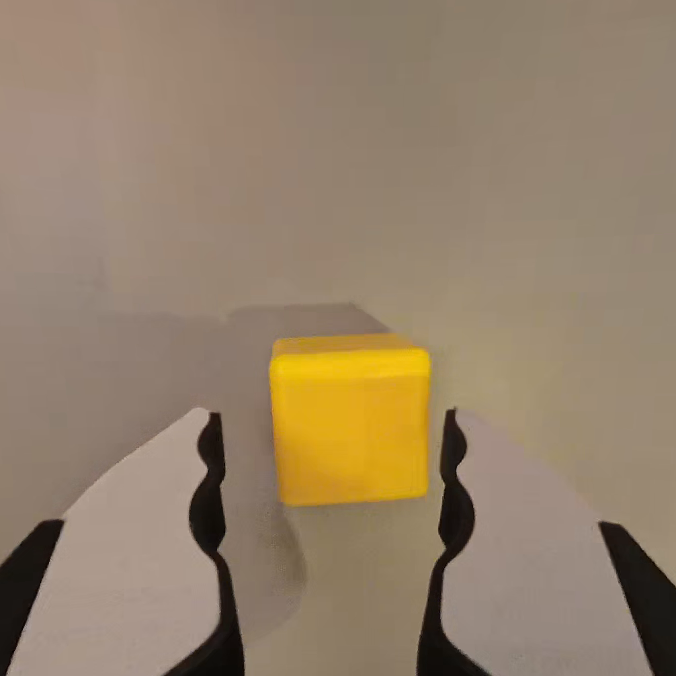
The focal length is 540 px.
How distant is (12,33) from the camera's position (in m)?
0.16

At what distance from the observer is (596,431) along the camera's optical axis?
0.19 metres

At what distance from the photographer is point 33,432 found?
0.17 metres

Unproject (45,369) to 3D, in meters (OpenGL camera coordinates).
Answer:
(-0.092, -0.013, -0.171)

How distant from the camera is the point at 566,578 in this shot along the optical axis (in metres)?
0.07

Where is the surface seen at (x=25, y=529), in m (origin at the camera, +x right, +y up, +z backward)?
(-0.107, -0.068, -0.175)

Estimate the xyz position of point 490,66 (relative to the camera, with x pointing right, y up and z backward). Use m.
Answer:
(0.044, 0.072, -0.176)

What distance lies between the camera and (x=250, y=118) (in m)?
0.17

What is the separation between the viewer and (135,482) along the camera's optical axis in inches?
3.73

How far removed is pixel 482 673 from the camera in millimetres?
59

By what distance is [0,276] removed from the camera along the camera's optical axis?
6.60 inches

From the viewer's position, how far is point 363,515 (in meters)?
0.19
